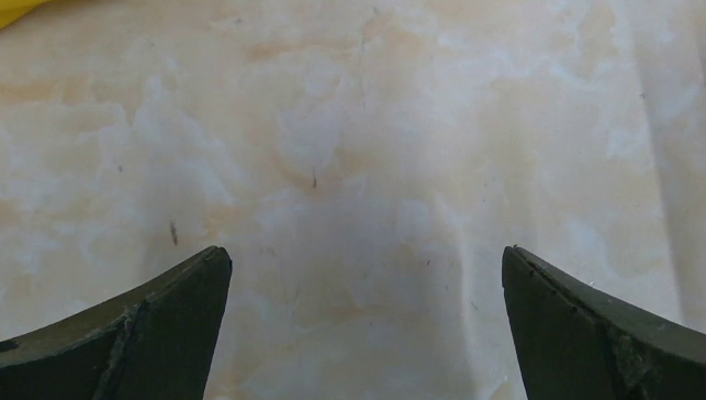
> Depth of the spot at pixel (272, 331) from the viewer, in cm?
17.0
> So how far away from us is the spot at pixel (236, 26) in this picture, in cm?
19.8
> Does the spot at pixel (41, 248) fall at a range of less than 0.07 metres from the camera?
No.
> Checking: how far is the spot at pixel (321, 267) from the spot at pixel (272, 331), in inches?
1.1
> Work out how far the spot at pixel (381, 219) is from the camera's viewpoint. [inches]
7.0
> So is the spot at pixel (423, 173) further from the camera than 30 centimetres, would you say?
No.
